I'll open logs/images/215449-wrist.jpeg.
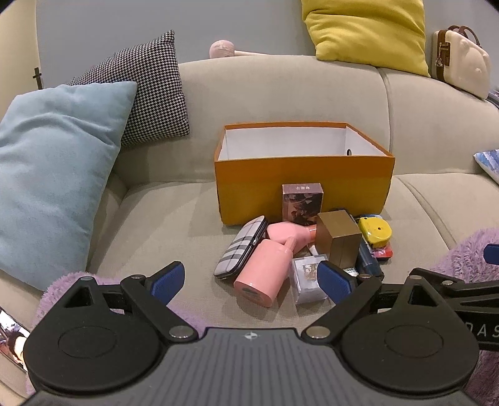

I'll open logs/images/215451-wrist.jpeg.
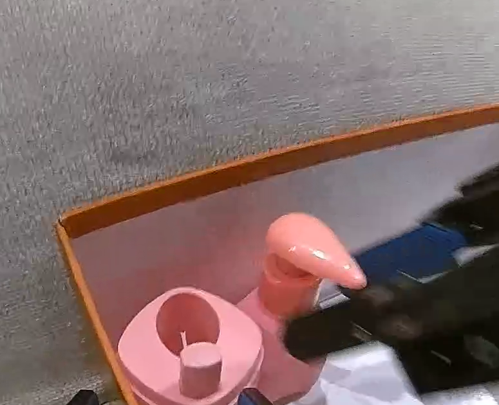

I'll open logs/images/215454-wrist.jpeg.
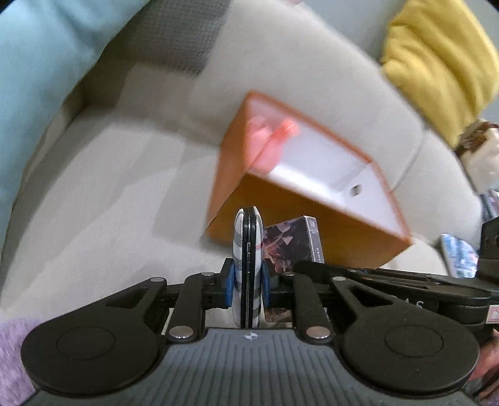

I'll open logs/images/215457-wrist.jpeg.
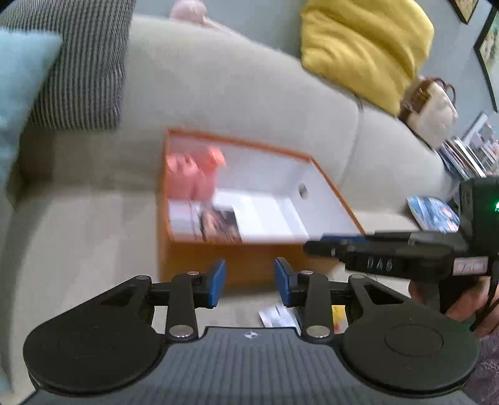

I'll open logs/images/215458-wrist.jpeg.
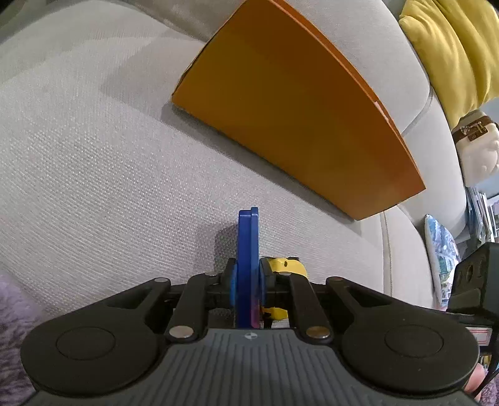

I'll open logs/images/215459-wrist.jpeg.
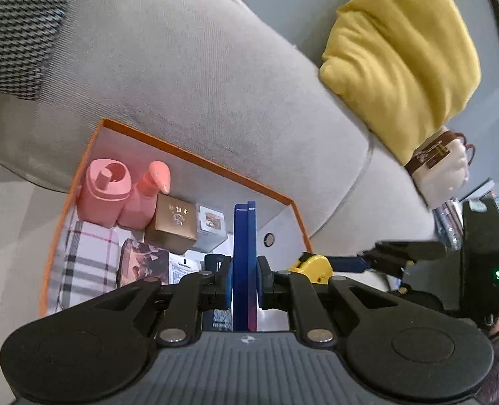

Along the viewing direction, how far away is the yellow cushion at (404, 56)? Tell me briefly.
Looks like 32.3cm.
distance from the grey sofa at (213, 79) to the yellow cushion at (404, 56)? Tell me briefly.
About 34.9cm, straight-line.
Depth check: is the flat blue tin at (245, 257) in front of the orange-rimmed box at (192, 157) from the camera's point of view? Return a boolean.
True
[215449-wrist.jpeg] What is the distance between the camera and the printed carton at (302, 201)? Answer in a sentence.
The printed carton at (302, 201) sits about 31.5cm away.
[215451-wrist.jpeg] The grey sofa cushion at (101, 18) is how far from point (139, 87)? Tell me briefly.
3.3cm or so.
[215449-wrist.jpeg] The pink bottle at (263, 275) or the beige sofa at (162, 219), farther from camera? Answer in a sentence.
The beige sofa sits farther back.
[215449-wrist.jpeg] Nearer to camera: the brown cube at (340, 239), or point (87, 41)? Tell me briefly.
Closer: the brown cube at (340, 239)
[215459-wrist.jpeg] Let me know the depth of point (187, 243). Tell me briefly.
Maybe 28.2cm.
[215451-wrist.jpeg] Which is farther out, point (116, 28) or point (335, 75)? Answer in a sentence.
The farther one is point (335, 75).
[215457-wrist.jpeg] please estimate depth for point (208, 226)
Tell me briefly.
Roughly 33.4cm from the viewpoint.
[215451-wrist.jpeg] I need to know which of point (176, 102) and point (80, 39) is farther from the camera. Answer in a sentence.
Point (176, 102) lies farther out.
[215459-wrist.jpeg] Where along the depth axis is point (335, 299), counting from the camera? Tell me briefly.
Somewhere near 8.4cm.
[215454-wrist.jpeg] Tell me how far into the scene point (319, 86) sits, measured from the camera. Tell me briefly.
Depth: 36.8cm.
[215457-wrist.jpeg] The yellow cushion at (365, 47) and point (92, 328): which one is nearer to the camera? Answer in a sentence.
The closer one is point (92, 328).
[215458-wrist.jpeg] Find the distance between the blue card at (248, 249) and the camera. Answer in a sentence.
It's roughly 13.0cm from the lens.
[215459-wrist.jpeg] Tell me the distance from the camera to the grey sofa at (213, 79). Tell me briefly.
25.0cm from the camera.
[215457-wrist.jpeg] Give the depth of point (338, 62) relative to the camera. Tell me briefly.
40.0cm, roughly.
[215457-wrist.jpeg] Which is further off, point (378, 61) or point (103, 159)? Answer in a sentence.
That's point (378, 61).
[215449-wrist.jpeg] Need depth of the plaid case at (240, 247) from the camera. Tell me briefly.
Close to 29.4cm.
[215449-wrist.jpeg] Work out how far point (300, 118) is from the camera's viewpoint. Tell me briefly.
49.4cm.
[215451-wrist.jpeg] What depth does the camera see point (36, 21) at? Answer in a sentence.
I'd say 15.9cm.
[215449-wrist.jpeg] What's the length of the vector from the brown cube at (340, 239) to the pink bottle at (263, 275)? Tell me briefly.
Straight line: 10.2cm.
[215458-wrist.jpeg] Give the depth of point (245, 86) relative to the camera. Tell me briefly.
Depth: 14.8cm.
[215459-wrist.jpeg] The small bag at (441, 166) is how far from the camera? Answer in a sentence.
I'd estimate 55.6cm.
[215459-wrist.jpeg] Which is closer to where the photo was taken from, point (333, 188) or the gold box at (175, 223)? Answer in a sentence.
The gold box at (175, 223) is closest.
